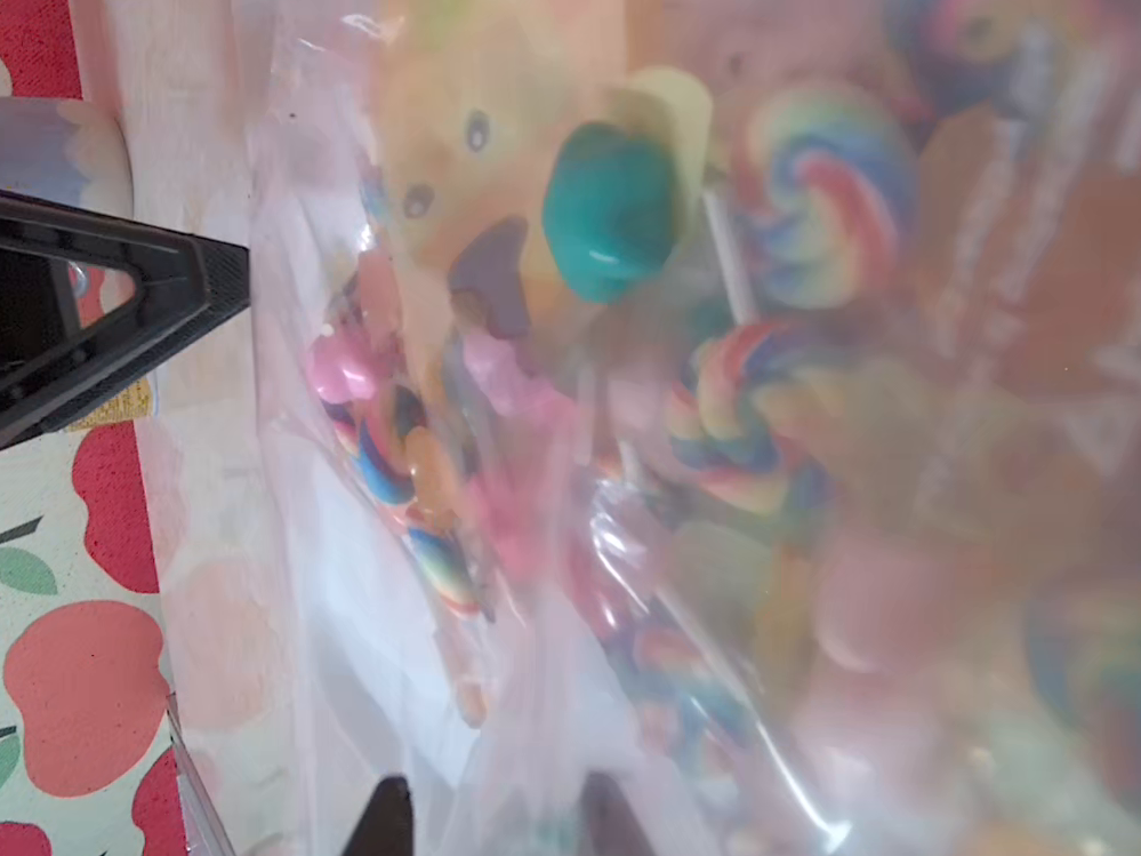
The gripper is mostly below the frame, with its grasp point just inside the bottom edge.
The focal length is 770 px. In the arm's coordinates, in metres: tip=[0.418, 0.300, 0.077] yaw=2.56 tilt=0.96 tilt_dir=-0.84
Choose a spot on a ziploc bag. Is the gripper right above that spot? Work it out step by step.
Ziploc bag: at (932, 277)
Going straight down, the gripper lands at: (733, 680)
Offset right in the picture ≈ 0.021 m
Offset up in the picture ≈ 0.062 m
Picture right, in the arm's axes = (cos(yaw), sin(yaw)) = (cos(2.56), sin(2.56)) = (-0.836, 0.549)
Picture up, in the arm's axes = (-sin(yaw), cos(yaw)) = (-0.549, -0.836)
Move = offset right · picture right + offset up · picture up = 0.021 · (-0.836, 0.549) + 0.062 · (-0.549, -0.836) = (-0.052, -0.040) m
New position = tip + move = (0.418, 0.300) + (-0.052, -0.040) = (0.366, 0.260) m
Distance to move = √((-0.052)² + (-0.040)²) = 0.066 m
Lined up (within 0.02 m)? 0.066 ≥ 0.02, so no
